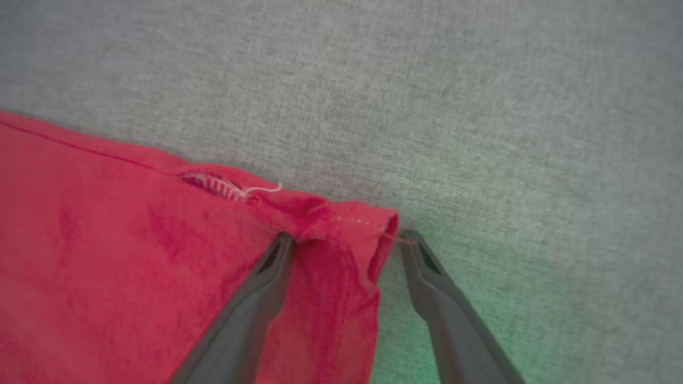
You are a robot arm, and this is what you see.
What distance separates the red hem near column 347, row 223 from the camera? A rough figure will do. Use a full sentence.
The depth at the red hem near column 347, row 223 is 3 inches.
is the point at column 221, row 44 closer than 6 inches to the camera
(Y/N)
Y
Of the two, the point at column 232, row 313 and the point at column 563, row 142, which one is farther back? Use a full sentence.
Of the point at column 232, row 313 and the point at column 563, row 142, the one with the larger depth is the point at column 563, row 142.
